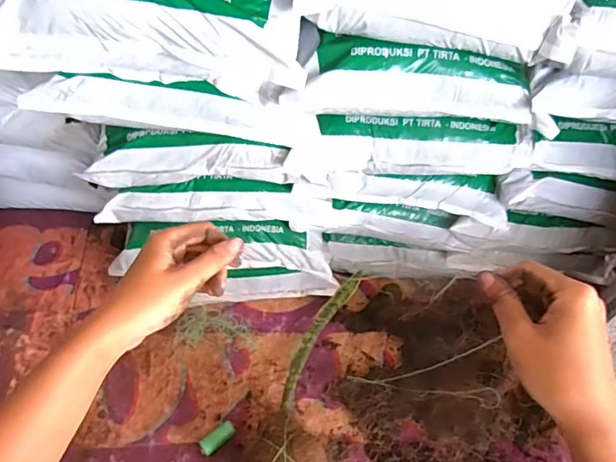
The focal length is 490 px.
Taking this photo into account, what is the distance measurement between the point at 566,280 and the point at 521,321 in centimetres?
3.9

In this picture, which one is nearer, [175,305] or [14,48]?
[175,305]

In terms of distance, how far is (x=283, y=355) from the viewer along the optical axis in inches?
32.12

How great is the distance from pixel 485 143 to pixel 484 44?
143 mm

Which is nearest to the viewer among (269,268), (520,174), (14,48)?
(14,48)

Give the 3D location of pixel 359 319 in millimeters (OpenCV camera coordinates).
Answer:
(88, 150, 830)

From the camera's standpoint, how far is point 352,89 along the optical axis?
1.924 feet

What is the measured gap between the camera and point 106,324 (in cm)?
33.9

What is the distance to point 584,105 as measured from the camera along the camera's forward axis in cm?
62.1

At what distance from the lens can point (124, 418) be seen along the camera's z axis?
73.1cm

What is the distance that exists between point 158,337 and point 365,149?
45.3 centimetres

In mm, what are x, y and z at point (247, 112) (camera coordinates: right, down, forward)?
(-77, -151, 622)

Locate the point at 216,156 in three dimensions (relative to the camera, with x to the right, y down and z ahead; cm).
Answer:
(-12.5, -10.2, 66.4)

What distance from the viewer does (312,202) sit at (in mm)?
732

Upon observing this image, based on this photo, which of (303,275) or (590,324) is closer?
(590,324)

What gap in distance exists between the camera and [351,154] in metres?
0.664

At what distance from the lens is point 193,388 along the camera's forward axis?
0.762 m

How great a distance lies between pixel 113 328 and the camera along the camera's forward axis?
339 millimetres

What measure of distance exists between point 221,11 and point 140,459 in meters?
0.606

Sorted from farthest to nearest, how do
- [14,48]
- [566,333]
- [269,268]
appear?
1. [269,268]
2. [14,48]
3. [566,333]

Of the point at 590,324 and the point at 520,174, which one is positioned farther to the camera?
the point at 520,174

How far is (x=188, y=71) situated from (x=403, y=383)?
0.539 meters

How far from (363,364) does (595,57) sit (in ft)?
1.765
